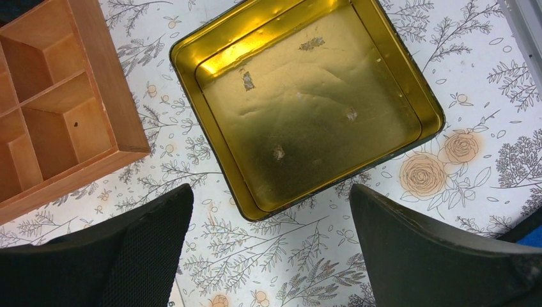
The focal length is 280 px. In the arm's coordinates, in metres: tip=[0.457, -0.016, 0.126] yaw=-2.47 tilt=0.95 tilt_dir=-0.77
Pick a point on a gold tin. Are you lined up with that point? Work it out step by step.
Gold tin: at (313, 102)
Going straight down, the gripper lands at: (296, 183)
Offset right in the picture ~ 0.018 m
Offset up in the picture ~ 0.077 m
Picture right, in the arm's axes = (cos(yaw), sin(yaw)) = (cos(-2.47), sin(-2.47)) = (-0.783, -0.622)
Picture up, in the arm's axes = (-sin(yaw), cos(yaw)) = (0.622, -0.783)
Move = offset right * picture right + offset up * picture up = 0.018 * (-0.783, -0.622) + 0.077 * (0.622, -0.783) = (0.034, -0.071) m
Goal = tip + move = (0.457, -0.016) + (0.034, -0.071) = (0.491, -0.087) m
Distance to move = sqrt(0.034**2 + (-0.071)**2) = 0.079 m
Lined up (within 0.02 m)? 0.079 >= 0.02, so no
